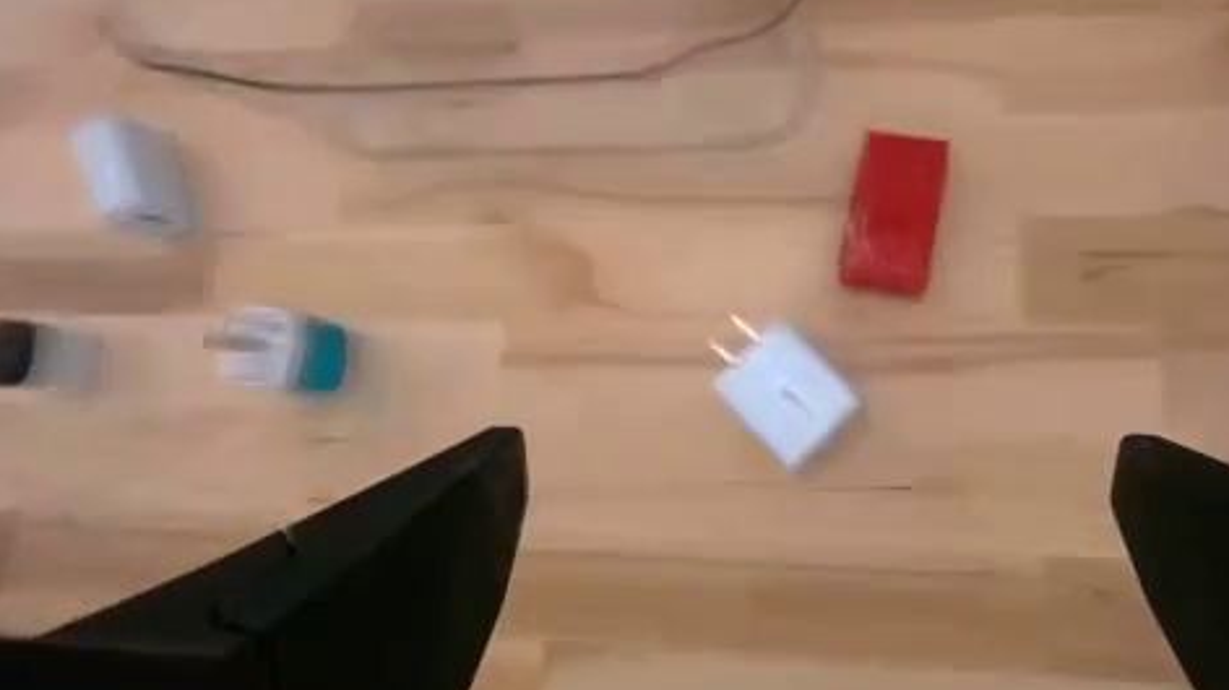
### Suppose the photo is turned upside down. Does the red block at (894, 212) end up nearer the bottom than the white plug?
yes

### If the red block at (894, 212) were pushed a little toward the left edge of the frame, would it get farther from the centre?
no

